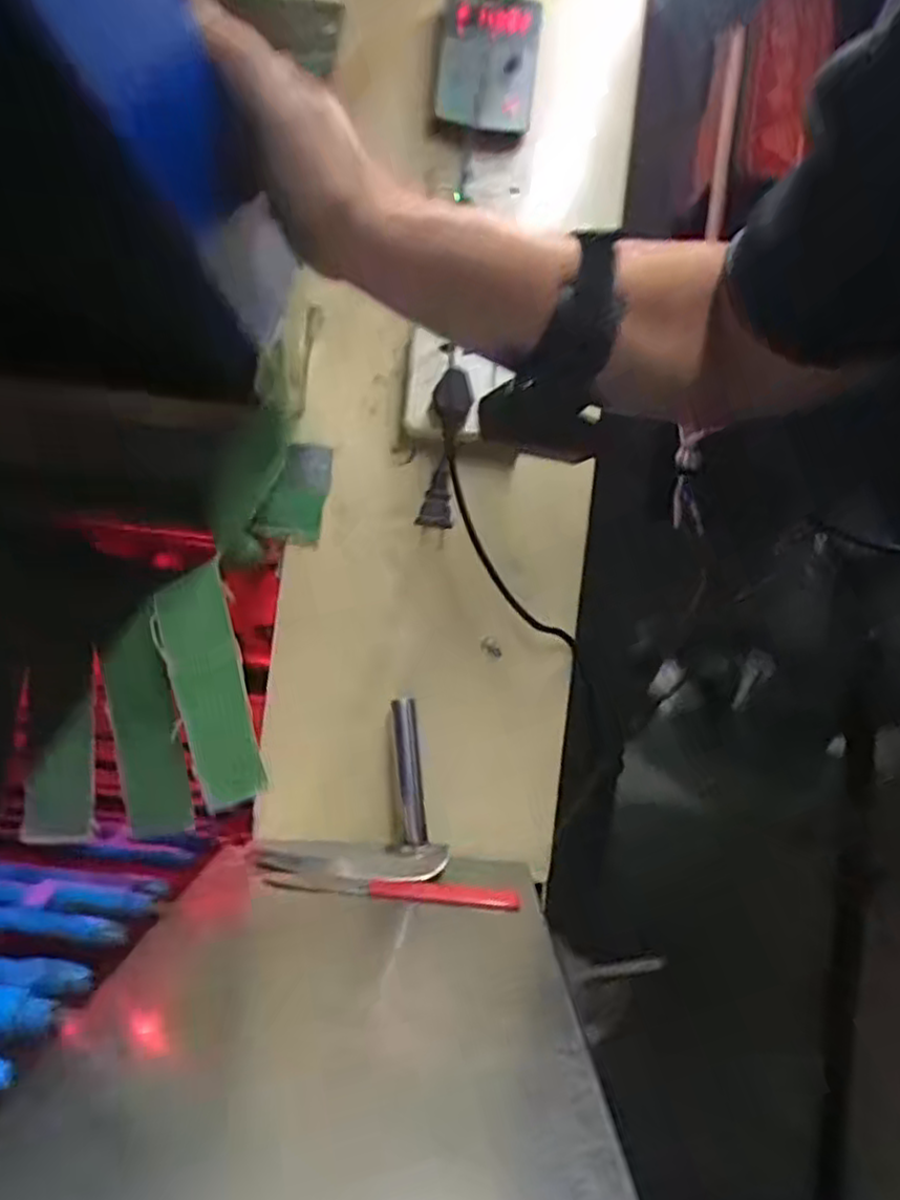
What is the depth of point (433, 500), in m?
0.477
